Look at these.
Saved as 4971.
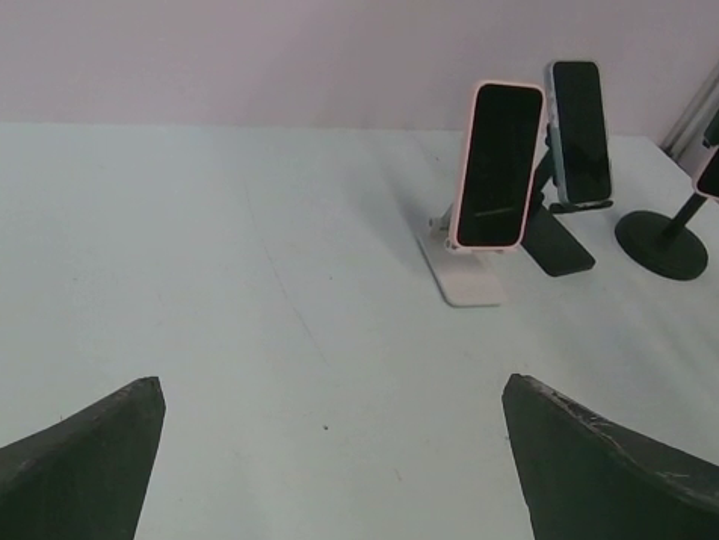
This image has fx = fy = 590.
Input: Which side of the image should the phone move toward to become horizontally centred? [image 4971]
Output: Left
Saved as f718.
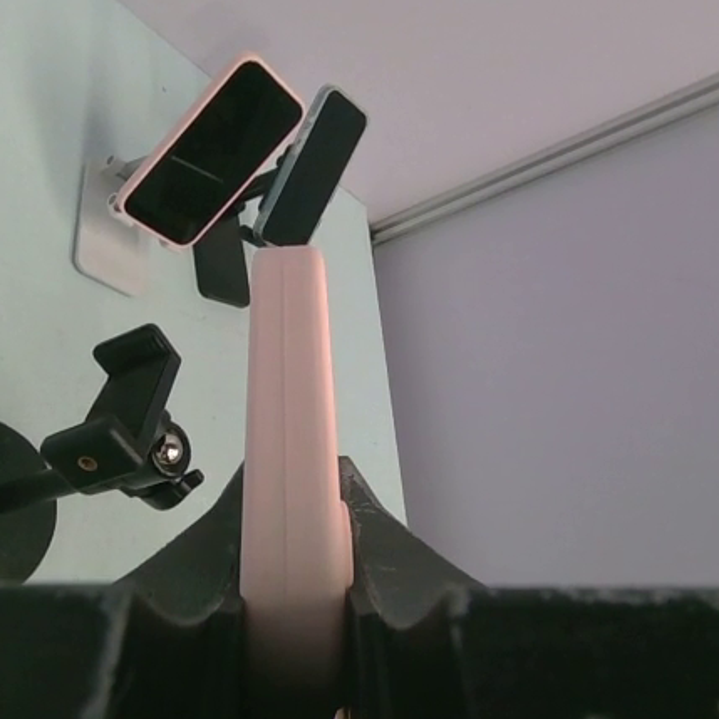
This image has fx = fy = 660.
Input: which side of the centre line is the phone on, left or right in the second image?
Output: Left
